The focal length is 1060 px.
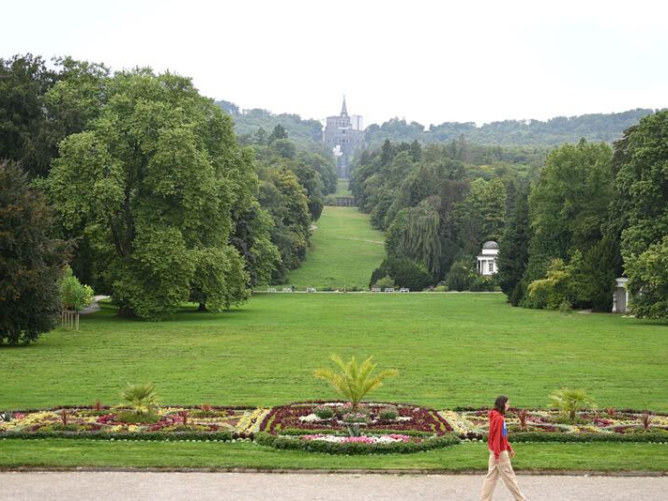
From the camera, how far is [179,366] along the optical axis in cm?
3185

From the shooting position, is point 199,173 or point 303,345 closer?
point 303,345

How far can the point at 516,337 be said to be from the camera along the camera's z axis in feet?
147

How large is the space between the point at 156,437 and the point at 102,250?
132 feet

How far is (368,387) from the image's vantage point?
20431 mm

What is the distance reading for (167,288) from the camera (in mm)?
56293

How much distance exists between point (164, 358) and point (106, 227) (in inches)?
988

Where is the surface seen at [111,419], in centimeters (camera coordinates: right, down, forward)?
(-430, 327, 2054)

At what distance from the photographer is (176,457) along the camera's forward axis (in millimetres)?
17265

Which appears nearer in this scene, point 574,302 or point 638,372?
point 638,372

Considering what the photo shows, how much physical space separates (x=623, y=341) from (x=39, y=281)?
22995mm

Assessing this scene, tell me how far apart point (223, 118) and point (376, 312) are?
49.4 ft

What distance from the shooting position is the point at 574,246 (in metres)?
70.8

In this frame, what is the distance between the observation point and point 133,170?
58.1 metres

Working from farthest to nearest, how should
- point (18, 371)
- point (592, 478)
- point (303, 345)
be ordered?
point (303, 345) → point (18, 371) → point (592, 478)

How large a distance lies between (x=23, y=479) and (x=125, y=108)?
45.6 metres

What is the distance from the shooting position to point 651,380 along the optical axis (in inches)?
1121

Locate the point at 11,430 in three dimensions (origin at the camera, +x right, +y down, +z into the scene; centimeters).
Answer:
(-583, 325, 1927)

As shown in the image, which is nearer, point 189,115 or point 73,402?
point 73,402

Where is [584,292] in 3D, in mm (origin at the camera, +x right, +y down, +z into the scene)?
(15819, 2642, 66947)

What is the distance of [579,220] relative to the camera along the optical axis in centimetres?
7156

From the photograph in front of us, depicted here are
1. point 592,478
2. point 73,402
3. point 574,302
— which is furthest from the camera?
point 574,302

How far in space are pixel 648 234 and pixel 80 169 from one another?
102 ft
